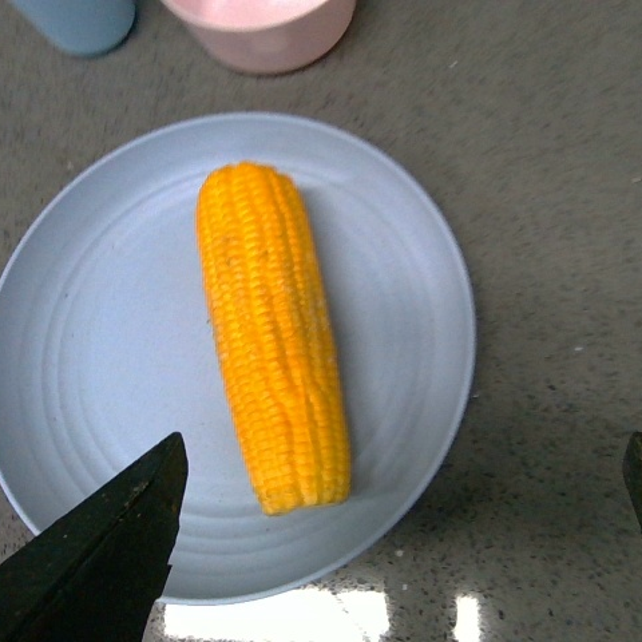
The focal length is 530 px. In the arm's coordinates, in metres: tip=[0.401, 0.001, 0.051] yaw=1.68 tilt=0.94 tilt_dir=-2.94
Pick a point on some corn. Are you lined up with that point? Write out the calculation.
Corn: at (274, 335)
Going straight down, the gripper lands at: (405, 503)
Error right in the picture ≈ -0.048 m
Error up in the picture ≈ 0.060 m
Picture right, in the arm's axes = (cos(yaw), sin(yaw)) = (cos(1.68), sin(1.68)) = (-0.109, 0.994)
Picture up, in the arm's axes = (-sin(yaw), cos(yaw)) = (-0.994, -0.109)
Move = error right · picture right + error up · picture up = -0.048 · (-0.109, 0.994) + 0.060 · (-0.994, -0.109) = (-0.054, -0.054) m
New position = tip + move = (0.401, 0.001) + (-0.054, -0.054) = (0.347, -0.053) m
Distance to move = √((-0.054)² + (-0.054)²) = 0.076 m
Lined up (within 0.02 m)? 0.076 ≥ 0.02, so no
